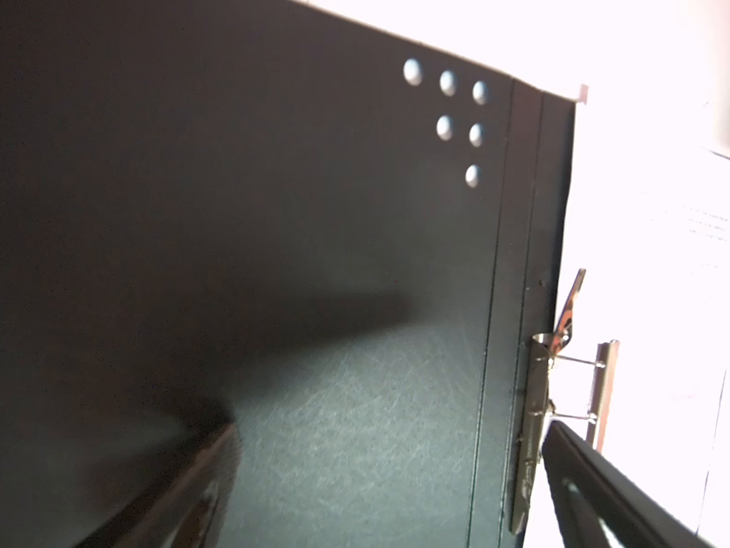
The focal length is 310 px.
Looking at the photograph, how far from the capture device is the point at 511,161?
0.131 meters

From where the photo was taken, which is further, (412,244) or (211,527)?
(412,244)

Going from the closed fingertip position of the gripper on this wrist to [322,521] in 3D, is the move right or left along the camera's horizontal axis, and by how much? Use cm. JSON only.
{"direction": "left", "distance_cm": 2.1}

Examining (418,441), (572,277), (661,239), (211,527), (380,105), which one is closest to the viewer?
(211,527)

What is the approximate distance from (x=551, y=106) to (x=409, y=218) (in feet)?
0.293

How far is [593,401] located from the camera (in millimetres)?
138

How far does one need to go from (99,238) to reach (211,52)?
2.22 inches

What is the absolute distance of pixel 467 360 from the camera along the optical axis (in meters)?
0.135

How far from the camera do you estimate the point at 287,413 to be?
10.9 centimetres

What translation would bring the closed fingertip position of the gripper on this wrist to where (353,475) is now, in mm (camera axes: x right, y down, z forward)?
(-9, 24, 26)

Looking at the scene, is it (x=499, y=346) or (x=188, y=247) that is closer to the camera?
(x=188, y=247)

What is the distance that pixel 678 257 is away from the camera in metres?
0.190

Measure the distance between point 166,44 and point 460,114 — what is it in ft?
0.319

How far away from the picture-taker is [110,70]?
8.2 centimetres

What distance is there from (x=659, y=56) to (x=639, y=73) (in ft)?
0.072

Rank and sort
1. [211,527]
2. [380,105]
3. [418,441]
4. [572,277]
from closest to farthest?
[211,527]
[380,105]
[418,441]
[572,277]

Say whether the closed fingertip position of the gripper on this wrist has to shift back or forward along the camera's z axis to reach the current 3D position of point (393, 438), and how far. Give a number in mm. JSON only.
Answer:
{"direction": "forward", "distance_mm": 31}

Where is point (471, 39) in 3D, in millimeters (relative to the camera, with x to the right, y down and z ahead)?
(42, -87, 117)

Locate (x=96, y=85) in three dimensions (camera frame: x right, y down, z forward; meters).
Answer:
(-0.067, -0.044, 0.081)

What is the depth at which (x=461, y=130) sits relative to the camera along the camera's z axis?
0.120 m

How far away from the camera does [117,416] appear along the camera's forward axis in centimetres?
9.1

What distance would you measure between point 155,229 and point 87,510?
7.6cm

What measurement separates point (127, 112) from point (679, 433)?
36.2 centimetres

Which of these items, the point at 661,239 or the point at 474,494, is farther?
the point at 661,239

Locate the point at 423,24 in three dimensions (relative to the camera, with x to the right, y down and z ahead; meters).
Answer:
(0.022, -0.085, 0.110)

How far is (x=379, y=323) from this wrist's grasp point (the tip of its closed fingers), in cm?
3.9

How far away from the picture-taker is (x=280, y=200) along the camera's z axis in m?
0.100
